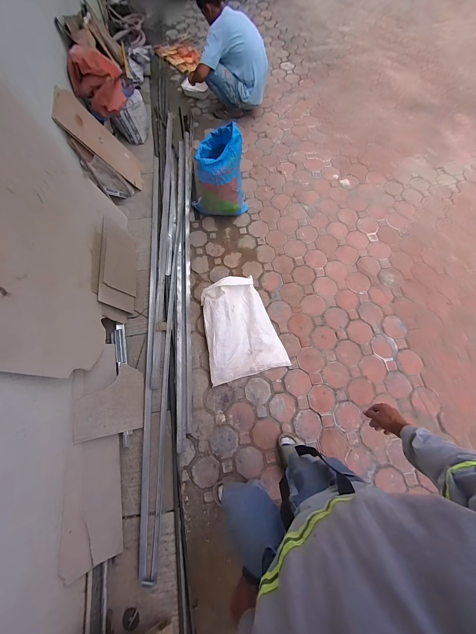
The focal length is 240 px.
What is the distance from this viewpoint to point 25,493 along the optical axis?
872mm

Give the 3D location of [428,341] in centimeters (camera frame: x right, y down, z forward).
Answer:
(112.7, 14.7, 141.7)

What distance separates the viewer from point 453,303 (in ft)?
4.95

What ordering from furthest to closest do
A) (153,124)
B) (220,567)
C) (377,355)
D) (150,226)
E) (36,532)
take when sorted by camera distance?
(153,124)
(150,226)
(377,355)
(220,567)
(36,532)

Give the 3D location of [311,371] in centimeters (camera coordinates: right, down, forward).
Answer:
(41.8, 30.9, 136.5)

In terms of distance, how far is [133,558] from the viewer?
3.546 ft

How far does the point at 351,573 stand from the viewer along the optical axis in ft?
0.75

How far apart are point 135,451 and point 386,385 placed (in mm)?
1382

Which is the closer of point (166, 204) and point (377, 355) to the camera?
point (377, 355)

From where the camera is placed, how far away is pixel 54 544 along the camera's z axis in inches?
36.85

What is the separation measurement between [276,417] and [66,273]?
4.111 ft

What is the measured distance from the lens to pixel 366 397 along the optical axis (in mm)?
1314

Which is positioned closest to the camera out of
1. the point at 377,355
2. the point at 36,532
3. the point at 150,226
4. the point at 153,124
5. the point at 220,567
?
the point at 36,532

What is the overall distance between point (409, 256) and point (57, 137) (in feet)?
7.15

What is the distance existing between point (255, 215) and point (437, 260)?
49.83 inches

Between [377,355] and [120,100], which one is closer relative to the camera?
[377,355]

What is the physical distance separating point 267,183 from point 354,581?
205.8cm

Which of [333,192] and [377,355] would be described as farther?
[333,192]

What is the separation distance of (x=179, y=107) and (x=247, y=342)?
2.21 metres

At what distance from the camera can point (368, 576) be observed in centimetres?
21.6

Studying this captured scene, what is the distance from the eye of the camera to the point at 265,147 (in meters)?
1.96

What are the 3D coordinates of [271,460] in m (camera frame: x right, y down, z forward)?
(0.171, 0.723, 1.208)

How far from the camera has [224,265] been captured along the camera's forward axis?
1614 mm
